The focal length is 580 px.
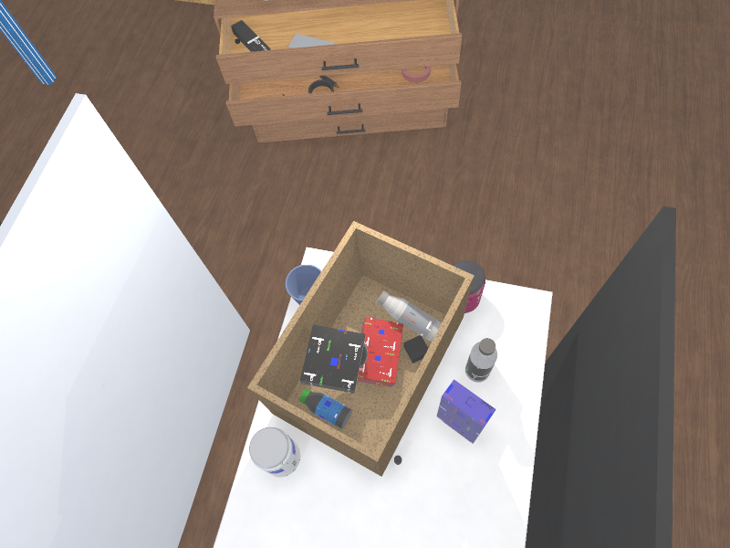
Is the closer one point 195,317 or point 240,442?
point 195,317

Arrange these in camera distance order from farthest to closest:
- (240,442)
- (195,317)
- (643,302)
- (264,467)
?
(240,442), (195,317), (264,467), (643,302)

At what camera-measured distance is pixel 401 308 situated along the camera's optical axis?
117.0cm

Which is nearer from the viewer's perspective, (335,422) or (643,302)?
(643,302)

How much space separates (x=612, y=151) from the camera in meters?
2.421

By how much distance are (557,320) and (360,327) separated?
3.610 ft

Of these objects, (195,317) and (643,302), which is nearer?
(643,302)

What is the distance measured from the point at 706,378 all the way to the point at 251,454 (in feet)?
5.504

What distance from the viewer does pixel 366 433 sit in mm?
1183

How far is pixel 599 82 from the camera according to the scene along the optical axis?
2.582 meters

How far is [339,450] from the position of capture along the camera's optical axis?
113.2 cm

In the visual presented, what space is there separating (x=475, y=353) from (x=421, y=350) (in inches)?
5.86

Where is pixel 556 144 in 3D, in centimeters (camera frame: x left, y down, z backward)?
(-81.0, -54.7, -245.2)

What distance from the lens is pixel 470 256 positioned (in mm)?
2251

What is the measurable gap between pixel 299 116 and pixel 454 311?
4.073 feet

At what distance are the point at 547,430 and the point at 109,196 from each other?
1199 millimetres

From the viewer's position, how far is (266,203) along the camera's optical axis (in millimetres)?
2413

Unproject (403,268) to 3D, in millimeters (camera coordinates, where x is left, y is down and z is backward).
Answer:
(-80, -10, -1189)

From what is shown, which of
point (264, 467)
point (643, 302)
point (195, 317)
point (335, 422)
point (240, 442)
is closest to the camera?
point (643, 302)

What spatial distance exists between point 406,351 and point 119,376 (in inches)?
26.16

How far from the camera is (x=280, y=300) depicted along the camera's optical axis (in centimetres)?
221.8

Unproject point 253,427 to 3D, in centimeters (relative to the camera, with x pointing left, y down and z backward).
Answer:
(23.3, 32.0, -120.4)

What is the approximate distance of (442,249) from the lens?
7.450 feet
